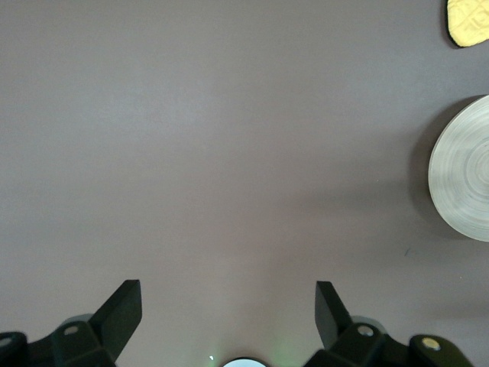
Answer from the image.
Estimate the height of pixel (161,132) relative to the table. Approximately 0mm.
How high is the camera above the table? Approximately 614mm.
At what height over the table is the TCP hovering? Approximately 465mm.
